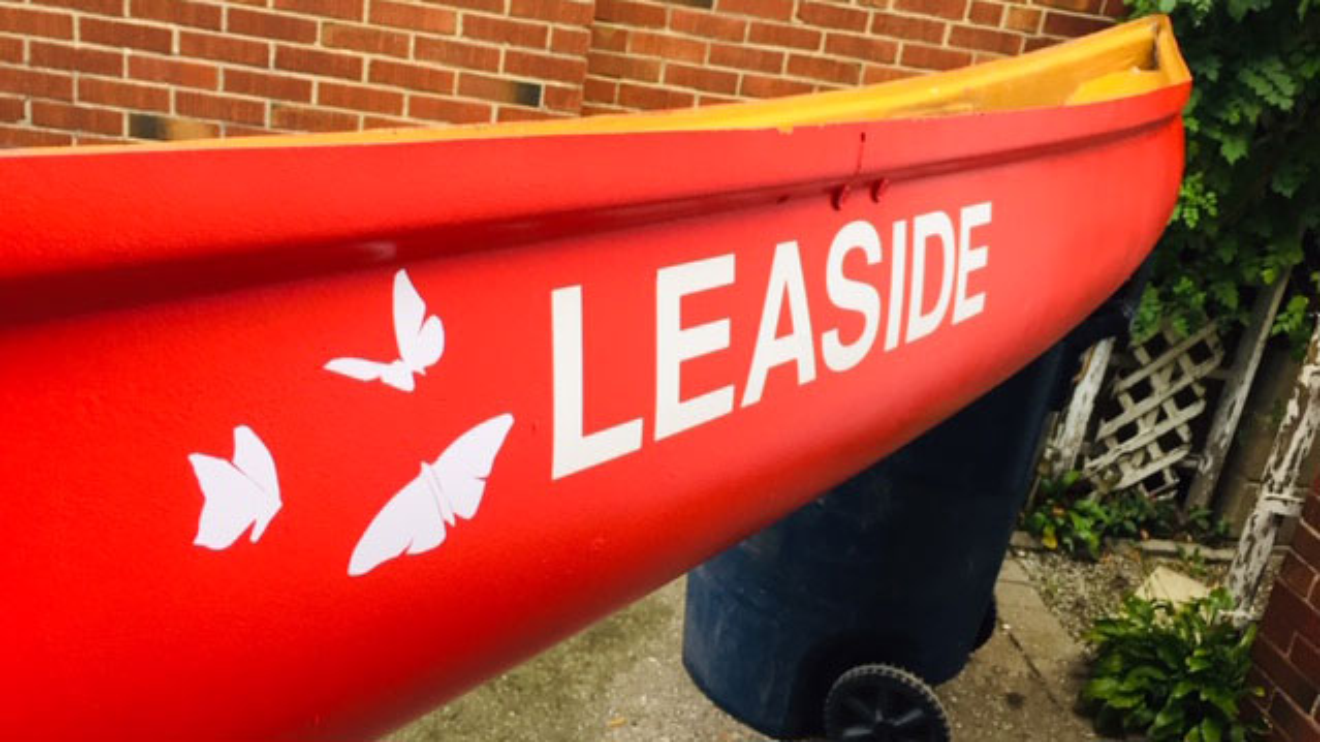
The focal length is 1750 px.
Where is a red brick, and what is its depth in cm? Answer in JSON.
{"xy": [75, 58], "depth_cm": 365.4}
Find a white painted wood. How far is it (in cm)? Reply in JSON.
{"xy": [1236, 393], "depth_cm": 419.5}
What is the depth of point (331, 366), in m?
2.035
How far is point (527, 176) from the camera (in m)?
2.099
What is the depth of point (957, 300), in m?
2.623
